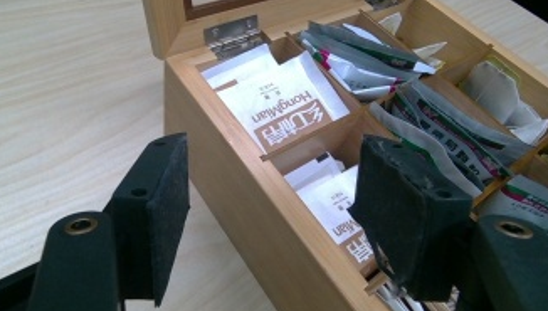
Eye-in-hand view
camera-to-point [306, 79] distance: 8 inches
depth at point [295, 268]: 6 inches
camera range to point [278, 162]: 7 inches
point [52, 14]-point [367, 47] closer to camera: point [367, 47]
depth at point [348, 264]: 6 inches
